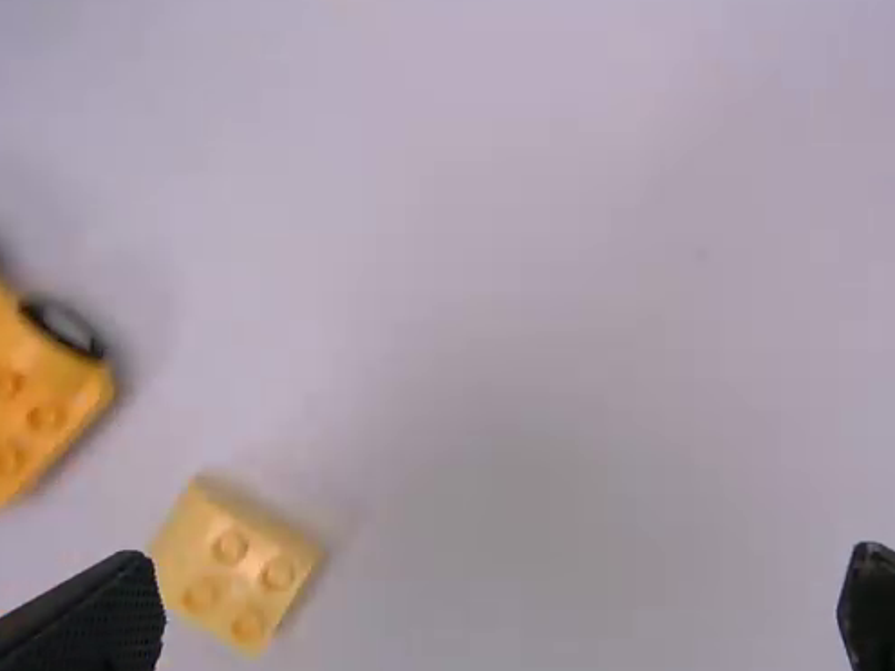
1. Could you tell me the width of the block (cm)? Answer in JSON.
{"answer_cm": 4.5}
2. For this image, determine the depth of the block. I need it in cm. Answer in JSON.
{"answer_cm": 20.3}
